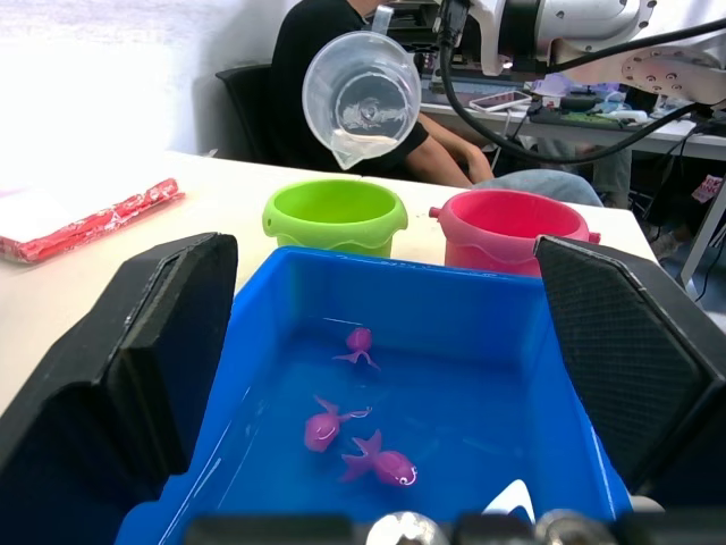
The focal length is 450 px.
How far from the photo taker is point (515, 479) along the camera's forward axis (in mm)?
234

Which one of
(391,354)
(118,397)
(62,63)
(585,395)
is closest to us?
(118,397)

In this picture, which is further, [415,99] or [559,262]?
[415,99]

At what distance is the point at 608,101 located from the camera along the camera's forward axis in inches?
46.99

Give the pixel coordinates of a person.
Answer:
(297, 111)

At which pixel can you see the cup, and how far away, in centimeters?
[363, 95], 35.0 centimeters

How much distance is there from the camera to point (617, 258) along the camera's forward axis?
0.246ft

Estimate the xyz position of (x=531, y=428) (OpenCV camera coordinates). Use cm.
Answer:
(10.0, 9.2, 25.8)

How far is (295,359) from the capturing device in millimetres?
322

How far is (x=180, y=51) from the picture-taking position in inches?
32.93

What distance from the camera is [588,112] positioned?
1120 mm

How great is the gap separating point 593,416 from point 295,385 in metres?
0.242

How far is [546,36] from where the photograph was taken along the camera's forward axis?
0.300m

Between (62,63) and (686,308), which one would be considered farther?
(62,63)

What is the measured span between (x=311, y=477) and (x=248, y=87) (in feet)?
2.996

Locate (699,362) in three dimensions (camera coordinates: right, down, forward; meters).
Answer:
(0.043, 0.012, 0.056)

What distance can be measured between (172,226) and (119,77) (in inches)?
14.14

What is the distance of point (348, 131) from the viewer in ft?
1.232

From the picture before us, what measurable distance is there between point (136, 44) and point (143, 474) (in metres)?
0.868
